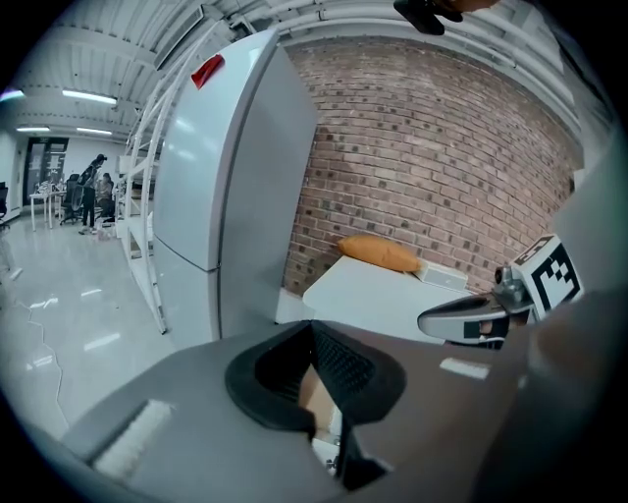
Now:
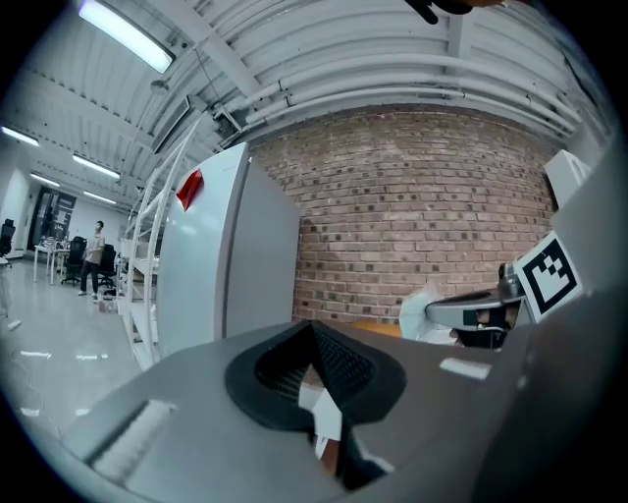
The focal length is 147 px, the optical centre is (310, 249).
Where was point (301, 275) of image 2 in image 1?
[309, 183]
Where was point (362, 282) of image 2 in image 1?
[372, 197]
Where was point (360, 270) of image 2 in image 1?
[372, 185]
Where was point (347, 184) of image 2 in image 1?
[374, 100]
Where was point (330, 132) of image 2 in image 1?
[362, 51]
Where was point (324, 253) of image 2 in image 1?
[337, 163]
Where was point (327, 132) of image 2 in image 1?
[359, 51]
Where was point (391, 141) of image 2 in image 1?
[426, 76]
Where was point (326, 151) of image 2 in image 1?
[355, 67]
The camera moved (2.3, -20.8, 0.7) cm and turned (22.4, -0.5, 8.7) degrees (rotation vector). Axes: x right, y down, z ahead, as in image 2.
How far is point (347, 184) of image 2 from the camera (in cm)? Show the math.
Same point in image 1: (374, 100)
Lens distortion: too large to triangulate
Estimated depth ≈ 92.1 cm
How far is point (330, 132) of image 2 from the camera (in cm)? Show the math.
Same point in image 1: (362, 51)
Lens distortion: too large to triangulate
Estimated depth ≈ 105.8 cm
